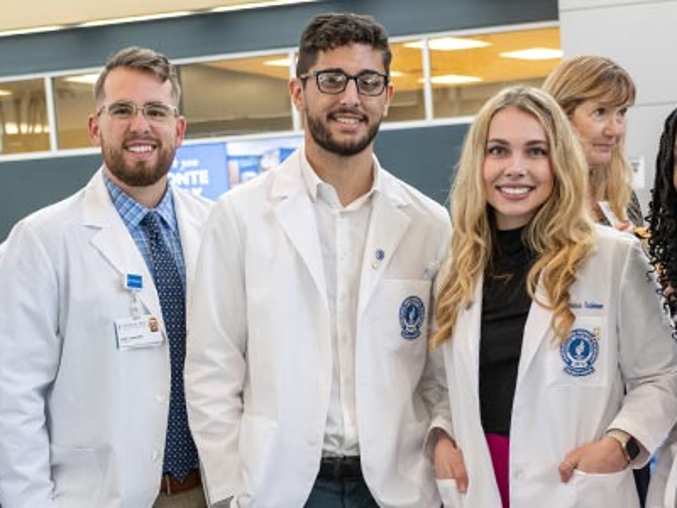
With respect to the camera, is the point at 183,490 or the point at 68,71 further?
the point at 68,71

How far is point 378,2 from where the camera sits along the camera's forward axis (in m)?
12.8

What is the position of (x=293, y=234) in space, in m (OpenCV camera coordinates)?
(-0.14, -0.06, 3.11)

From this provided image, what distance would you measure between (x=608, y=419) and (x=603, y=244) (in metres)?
0.49

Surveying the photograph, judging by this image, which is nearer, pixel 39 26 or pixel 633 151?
pixel 633 151

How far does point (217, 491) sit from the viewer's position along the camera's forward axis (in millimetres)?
3040

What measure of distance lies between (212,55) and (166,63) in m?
10.3

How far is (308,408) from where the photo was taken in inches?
118

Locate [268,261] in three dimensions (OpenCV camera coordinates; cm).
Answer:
(-22, 2, 310)

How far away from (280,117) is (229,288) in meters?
10.7

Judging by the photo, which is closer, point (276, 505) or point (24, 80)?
point (276, 505)

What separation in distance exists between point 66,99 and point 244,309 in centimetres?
1216

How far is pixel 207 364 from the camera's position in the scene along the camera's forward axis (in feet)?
10.1

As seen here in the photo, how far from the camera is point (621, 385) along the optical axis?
9.54 ft

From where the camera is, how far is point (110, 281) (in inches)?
130

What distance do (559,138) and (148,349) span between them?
1.44 meters

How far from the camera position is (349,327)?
3.09 meters

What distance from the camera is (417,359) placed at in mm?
3151

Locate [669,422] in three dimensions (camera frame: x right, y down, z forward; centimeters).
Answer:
(91, 46, 281)

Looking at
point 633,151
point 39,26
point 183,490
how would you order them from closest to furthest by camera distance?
point 183,490 → point 633,151 → point 39,26

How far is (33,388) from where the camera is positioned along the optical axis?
318 centimetres

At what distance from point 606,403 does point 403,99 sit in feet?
34.8

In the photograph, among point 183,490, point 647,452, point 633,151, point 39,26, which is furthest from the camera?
point 39,26
